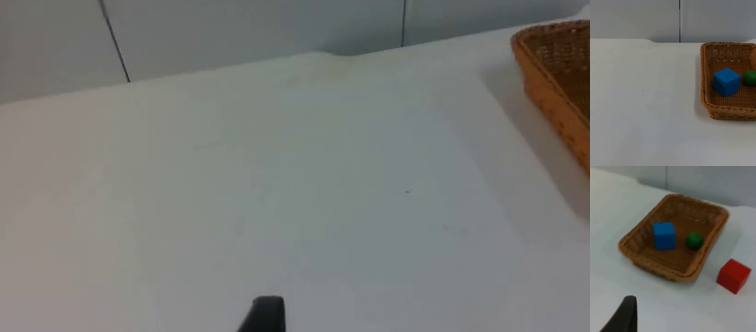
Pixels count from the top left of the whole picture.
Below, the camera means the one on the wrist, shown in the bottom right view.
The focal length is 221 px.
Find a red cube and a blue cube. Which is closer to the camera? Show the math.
Red cube: pixel (733, 276), depth ~ 46.5 cm
Blue cube: pixel (664, 235), depth ~ 53.0 cm
Comparison: 46.5 < 53.0
Closer to the camera: red cube
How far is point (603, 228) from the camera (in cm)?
65.1
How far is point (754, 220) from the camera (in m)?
0.68
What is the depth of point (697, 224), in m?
0.65
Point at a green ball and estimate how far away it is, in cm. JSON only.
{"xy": [694, 240], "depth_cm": 54.9}
